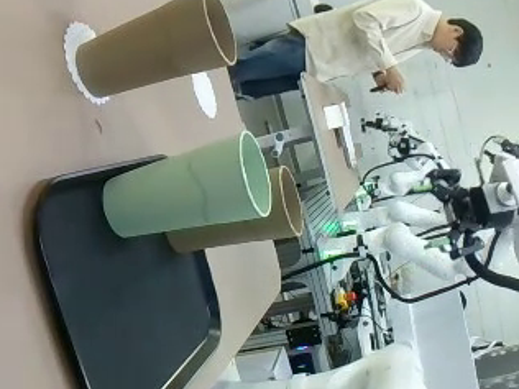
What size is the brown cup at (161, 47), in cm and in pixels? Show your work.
True size ~ 16.9 cm
Edges: (83, 79), (229, 21)
Size in pixels = sqrt((229 - 83)**2 + (79 - 21)**2) = 157 px
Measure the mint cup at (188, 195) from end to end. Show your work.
True size ~ 17.1 cm
Edges: (110, 223), (267, 169)
Size in pixels = sqrt((267 - 110)**2 + (223 - 169)**2) = 166 px
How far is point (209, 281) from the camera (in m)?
0.81
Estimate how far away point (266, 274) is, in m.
1.12
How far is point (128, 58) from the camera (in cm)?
58.7
